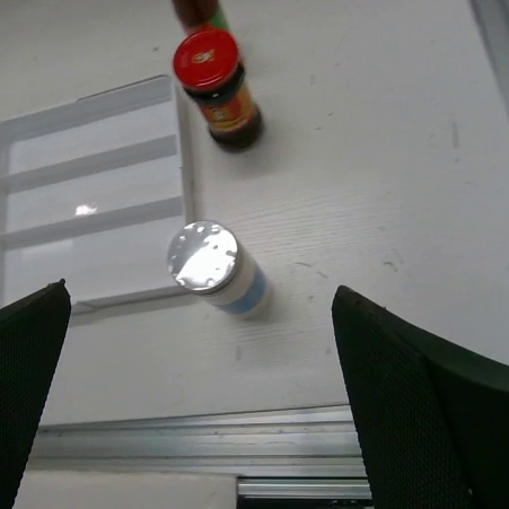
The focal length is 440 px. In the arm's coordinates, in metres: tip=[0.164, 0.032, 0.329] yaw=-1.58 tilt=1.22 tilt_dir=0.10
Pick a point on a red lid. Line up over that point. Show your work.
Red lid: pixel (207, 58)
Spot straight below the gripper: (302, 358)
Offset right in the image ≈ -0.058 m
Offset up in the image ≈ 0.260 m
Image right, in the arm's axes = (cos(yaw), sin(yaw)) = (cos(-1.58), sin(-1.58)) = (-0.009, -1.000)
Image up, in the arm's axes = (-sin(yaw), cos(yaw)) = (1.000, -0.009)
Move = offset right × image right + offset up × image up = -0.058 × (-0.009, -1.000) + 0.260 × (1.000, -0.009) = (0.261, 0.056) m
Goal = tip + move = (0.164, 0.032) + (0.261, 0.056) = (0.425, 0.088) m
Length of the move = √(0.261² + 0.056²) = 0.267 m
Lined up before the move (within 0.02 m)? 0.267 ≥ 0.02, so no
